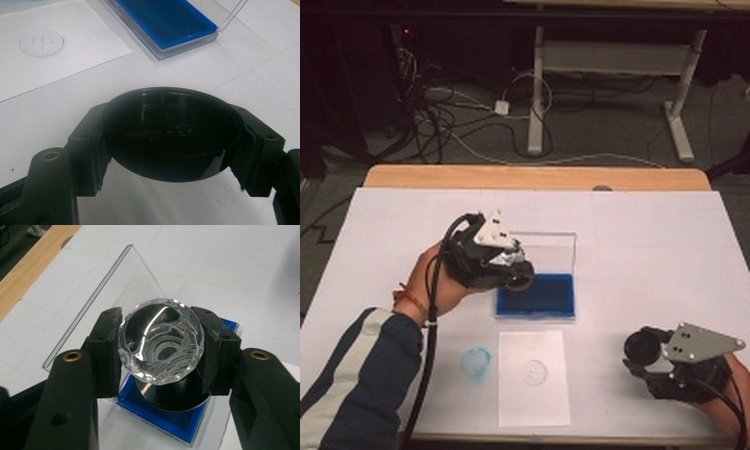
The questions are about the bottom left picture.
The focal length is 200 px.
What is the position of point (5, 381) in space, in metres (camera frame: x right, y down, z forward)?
(-0.186, 0.056, 0.255)

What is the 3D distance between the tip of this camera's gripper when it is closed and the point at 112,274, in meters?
0.097

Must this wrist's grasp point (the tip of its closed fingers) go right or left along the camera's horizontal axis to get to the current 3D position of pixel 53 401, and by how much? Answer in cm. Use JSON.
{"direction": "left", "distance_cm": 3.0}

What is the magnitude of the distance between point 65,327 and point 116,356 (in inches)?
8.47

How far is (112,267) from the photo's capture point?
0.185m

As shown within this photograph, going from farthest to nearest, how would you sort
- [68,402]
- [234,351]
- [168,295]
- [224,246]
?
[224,246], [168,295], [234,351], [68,402]

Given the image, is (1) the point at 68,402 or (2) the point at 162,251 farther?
(2) the point at 162,251

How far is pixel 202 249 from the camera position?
30.0cm

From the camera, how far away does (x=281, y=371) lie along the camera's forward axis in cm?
7.0

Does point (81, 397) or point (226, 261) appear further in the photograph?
point (226, 261)

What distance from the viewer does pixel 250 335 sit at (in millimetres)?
231

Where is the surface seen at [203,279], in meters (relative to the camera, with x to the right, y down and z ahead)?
(0.071, -0.078, 0.276)

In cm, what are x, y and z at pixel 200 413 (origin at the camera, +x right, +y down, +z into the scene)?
(4.6, 7.1, 18.9)

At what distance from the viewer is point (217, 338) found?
0.082 meters

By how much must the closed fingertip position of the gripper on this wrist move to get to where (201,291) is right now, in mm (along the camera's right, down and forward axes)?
(64, -55, 160)

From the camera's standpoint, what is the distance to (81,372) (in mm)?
69

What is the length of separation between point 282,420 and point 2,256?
73.87 inches

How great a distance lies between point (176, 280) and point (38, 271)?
0.830 feet

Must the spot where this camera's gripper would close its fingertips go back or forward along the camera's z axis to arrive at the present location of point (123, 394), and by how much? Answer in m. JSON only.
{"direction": "forward", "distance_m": 0.101}

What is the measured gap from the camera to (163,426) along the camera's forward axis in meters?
0.190

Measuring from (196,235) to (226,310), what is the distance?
0.460ft

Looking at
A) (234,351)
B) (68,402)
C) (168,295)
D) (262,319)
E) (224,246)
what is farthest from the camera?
(224,246)

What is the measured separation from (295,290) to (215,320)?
21.2 cm

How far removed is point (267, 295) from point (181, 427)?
0.186m

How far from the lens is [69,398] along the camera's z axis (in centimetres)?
5.8

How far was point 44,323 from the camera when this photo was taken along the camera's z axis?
0.286 metres
